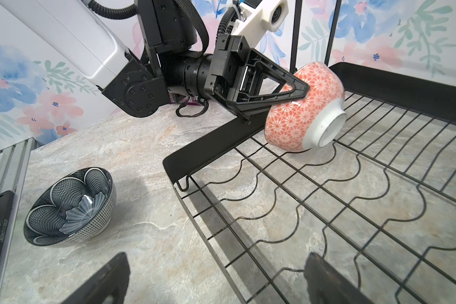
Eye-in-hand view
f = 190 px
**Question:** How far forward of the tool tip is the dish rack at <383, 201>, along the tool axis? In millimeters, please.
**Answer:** roughly 129 mm

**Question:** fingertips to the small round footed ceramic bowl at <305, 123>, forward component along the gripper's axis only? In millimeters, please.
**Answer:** roughly 149 mm

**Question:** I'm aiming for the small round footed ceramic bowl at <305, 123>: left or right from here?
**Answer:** right

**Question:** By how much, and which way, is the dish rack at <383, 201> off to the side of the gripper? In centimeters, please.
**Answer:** right by 21.0 cm

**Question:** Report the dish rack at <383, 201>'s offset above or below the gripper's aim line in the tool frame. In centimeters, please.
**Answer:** down by 6.6 cm

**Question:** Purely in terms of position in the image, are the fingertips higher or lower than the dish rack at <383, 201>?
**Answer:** lower

